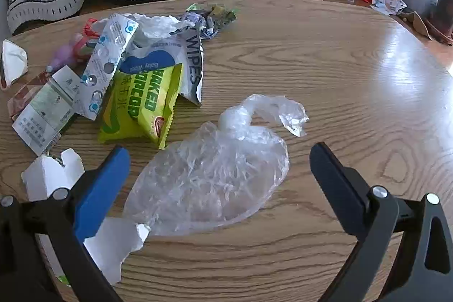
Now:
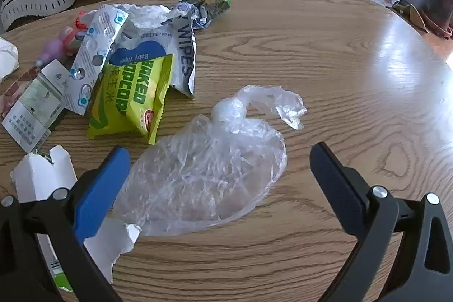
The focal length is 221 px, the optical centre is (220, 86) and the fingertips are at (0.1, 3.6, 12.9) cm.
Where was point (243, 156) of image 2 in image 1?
[248, 161]
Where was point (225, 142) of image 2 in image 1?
[232, 148]
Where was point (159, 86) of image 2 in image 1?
[169, 94]
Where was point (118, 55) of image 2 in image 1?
[129, 64]
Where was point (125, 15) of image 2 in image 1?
[135, 24]
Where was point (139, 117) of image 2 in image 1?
[149, 124]
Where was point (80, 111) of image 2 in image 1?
[91, 116]
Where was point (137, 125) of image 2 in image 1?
[147, 131]
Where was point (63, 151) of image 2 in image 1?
[74, 154]
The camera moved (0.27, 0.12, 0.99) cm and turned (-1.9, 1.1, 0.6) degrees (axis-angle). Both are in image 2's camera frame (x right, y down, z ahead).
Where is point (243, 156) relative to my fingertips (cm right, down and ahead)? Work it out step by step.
Match in image 1: (248, 161)
Lens distortion: small
Corrected for the turn = (248, 161) rotated by (1.9, -1.1, -0.6) degrees = (244, 152)
Disparity in y = 152 − 156 = -4 px, too small to triangulate
Depth ≈ 15.8 cm
Right of the camera ≈ 1.7 cm
Down from the camera ≈ 5.3 cm
From the fingertips = (right, down, depth) − fingertips = (1.7, 5.3, 15.8) − (0.1, 3.6, 12.9) = (1.6, 1.7, 2.9) cm
Between the fingers? no
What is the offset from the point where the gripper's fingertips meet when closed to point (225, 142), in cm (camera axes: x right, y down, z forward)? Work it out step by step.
Match in image 1: (232, 148)
Lens distortion: small
Corrected for the turn = (232, 148) rotated by (1.9, -1.1, -0.6) degrees = (228, 140)
Disparity in x = 228 − 225 = 3 px, too small to triangulate
Depth ≈ 16.0 cm
Right of the camera ≈ 0.4 cm
Down from the camera ≈ 4.2 cm
From the fingertips = (right, down, depth) − fingertips = (0.4, 4.2, 16.0) − (0.1, 3.6, 12.9) = (0.3, 0.6, 3.1) cm
Between the fingers? no
